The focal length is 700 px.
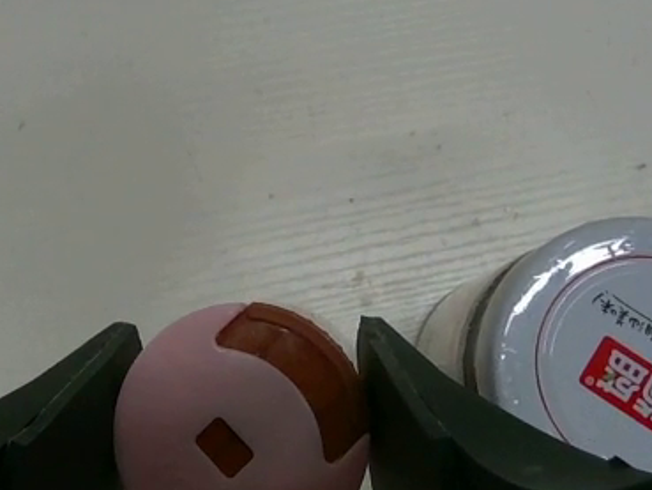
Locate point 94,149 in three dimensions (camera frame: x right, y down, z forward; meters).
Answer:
(-0.082, -0.034, 0.239)

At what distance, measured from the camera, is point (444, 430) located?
86 mm

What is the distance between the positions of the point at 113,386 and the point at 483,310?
0.248ft

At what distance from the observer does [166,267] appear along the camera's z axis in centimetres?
23.2

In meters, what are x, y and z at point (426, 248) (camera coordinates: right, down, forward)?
(0.033, 0.001, 0.237)

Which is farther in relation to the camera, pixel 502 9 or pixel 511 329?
pixel 502 9

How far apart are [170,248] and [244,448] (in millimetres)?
125

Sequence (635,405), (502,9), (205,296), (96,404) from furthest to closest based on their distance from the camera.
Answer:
(502,9) > (205,296) > (635,405) > (96,404)

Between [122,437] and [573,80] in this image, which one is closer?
[122,437]

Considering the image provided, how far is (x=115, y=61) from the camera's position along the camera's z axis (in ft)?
0.805

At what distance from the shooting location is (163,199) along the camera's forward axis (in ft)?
0.777

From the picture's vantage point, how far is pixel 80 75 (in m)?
0.244

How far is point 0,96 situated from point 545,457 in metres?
0.230

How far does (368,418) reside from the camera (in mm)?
125

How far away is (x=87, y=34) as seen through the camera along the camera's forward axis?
0.810 ft

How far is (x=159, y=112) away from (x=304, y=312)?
0.087 meters

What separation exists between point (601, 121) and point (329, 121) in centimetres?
9.4

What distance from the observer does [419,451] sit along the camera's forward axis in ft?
0.283

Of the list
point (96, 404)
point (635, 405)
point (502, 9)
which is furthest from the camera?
point (502, 9)

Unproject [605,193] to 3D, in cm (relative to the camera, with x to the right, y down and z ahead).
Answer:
(9.4, -1.7, 24.3)

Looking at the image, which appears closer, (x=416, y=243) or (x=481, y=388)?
(x=481, y=388)

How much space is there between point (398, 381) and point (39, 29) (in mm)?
208

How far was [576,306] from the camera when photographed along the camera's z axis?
139 mm
